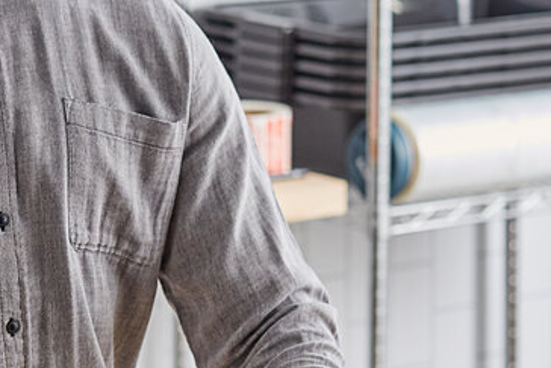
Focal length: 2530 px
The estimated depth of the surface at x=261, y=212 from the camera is 2.416 m.
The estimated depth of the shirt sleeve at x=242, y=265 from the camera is 2.381 m.
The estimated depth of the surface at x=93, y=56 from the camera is 2.345 m.
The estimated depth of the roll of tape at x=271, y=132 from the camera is 3.452 m.
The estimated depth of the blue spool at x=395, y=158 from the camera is 3.530 m.
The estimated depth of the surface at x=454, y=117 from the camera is 3.532 m.
